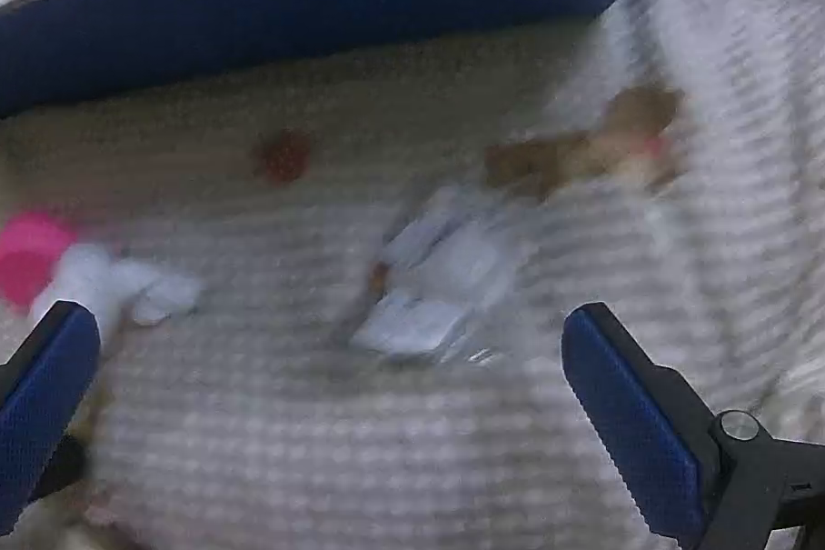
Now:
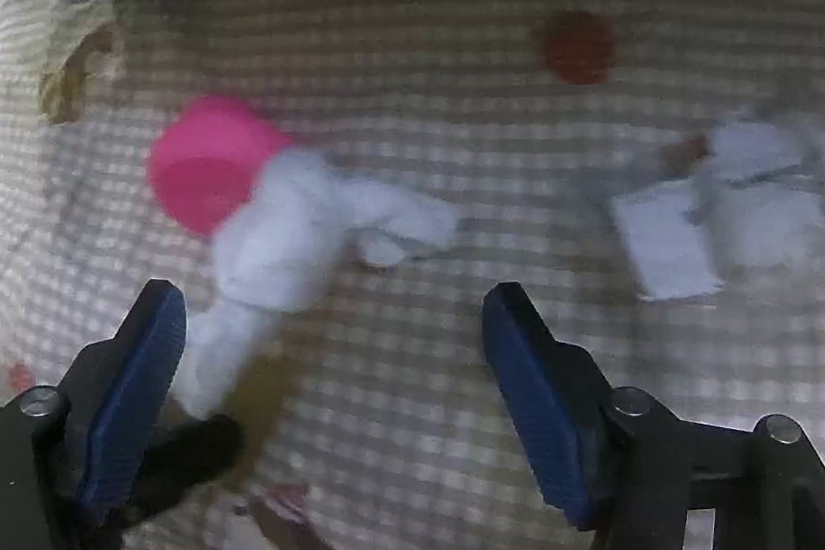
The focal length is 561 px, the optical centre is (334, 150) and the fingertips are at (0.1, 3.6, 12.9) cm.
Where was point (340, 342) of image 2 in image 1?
[124, 379]
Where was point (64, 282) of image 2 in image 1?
out of view
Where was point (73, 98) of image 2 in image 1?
out of view
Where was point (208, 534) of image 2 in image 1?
[42, 546]
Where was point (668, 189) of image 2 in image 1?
[347, 248]
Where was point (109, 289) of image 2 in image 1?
out of view
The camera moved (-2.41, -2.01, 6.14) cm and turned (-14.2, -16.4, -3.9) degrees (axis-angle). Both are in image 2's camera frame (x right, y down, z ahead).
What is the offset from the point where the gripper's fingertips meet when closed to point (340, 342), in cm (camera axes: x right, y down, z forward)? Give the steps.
In image 1: (124, 379)
Lens distortion: too large to triangulate
Estimated depth ≈ 14.2 cm
Right of the camera ≈ 0.2 cm
Down from the camera ≈ 5.1 cm
Offset = (right, down, depth) - fingertips = (0.2, 5.1, 14.2) - (0.1, 3.6, 12.9) = (0.1, 1.5, 1.3) cm
Between the fingers? maybe
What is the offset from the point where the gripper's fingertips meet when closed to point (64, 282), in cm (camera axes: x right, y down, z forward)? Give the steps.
In image 1: out of view, so can't triangulate
Estimated depth ≈ 18.4 cm
Right of the camera ≈ -9.9 cm
Down from the camera ≈ 4.8 cm
Offset = (right, down, depth) - fingertips = (-9.9, 4.8, 18.4) - (0.1, 3.6, 12.9) = (-10.0, 1.2, 5.5) cm
Between the fingers? no
